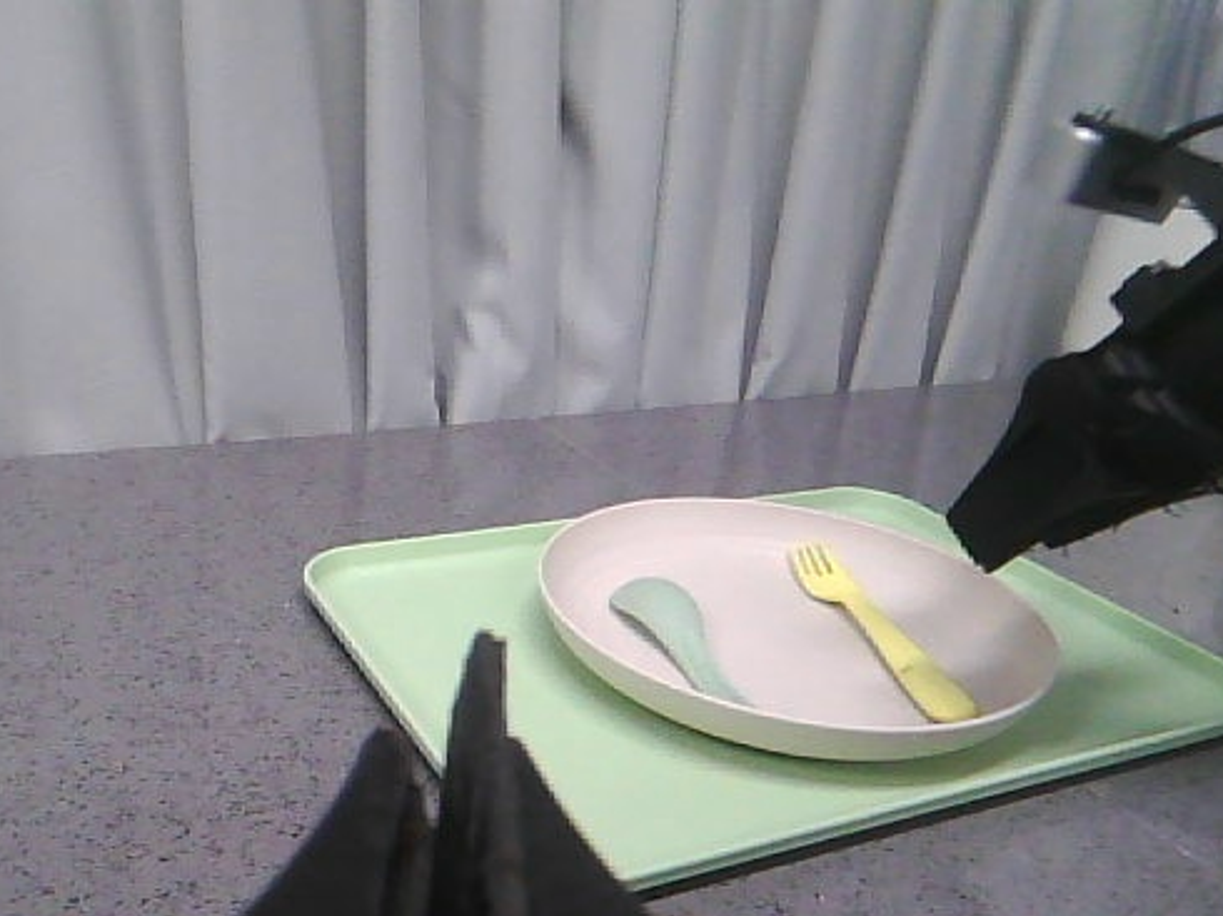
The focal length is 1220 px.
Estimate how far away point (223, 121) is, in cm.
69.6
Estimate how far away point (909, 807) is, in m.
0.44
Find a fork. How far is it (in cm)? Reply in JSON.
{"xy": [939, 697], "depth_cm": 51.2}
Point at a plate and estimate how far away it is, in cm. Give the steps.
Location: (822, 697)
Edges: (541, 580), (1052, 682)
Size in pixels = sqrt((1052 - 541)^2 + (682 - 580)^2) = 521 px
Physical size ≈ 21.4 cm
Distance = focal length * physical size / size in pixels = 1220 * 21.4 / 521 = 50.1 cm
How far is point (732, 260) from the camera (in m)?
0.90
